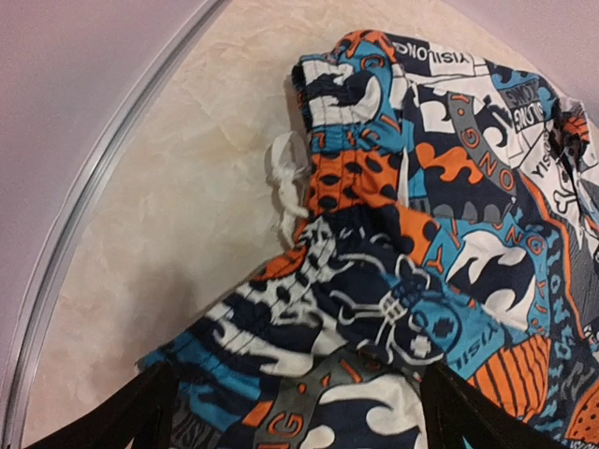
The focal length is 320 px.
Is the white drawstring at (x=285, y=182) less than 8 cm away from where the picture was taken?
no
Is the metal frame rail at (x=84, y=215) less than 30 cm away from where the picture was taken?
yes
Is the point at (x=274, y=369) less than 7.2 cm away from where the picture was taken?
no
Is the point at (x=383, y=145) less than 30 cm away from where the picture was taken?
yes
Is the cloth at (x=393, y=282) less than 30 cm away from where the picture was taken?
yes
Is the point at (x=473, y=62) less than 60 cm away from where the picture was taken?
yes
